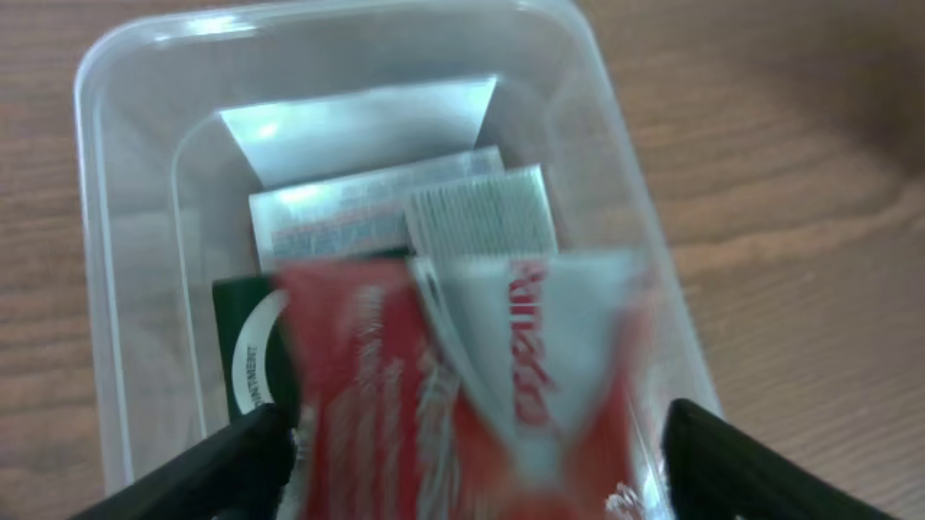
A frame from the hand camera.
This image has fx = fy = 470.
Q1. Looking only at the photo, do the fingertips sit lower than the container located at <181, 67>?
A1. Yes.

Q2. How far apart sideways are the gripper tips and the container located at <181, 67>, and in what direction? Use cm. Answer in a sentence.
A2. The left/right displacement of the container located at <181, 67> relative to the tool tip is 7.3 cm to the left.

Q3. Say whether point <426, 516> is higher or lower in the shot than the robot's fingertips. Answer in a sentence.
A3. Point <426, 516> is lower in the shot.

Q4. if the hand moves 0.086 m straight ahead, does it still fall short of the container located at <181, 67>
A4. No

